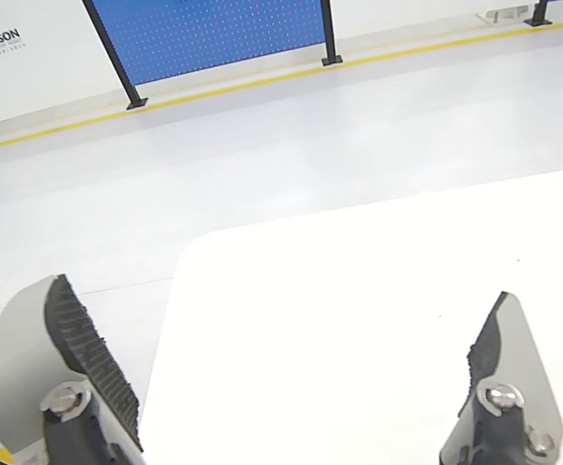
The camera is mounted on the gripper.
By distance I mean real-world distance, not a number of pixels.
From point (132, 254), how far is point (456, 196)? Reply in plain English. Between point (132, 254) and point (456, 196), the distance is 1.48 metres.
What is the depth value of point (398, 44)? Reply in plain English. From the look of it, point (398, 44) is 2.77 metres from the camera.
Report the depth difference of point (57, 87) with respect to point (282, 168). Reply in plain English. Measured from the camera, point (57, 87) sits behind point (282, 168) by 0.78 metres.
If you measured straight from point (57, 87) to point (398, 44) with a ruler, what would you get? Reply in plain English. Straight-line distance, point (57, 87) to point (398, 44): 2.31 metres.
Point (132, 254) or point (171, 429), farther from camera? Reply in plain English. When point (132, 254) and point (171, 429) are compared by camera distance, the farther is point (132, 254).
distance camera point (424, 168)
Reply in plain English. Point (424, 168) lies at roughly 1.69 metres from the camera.
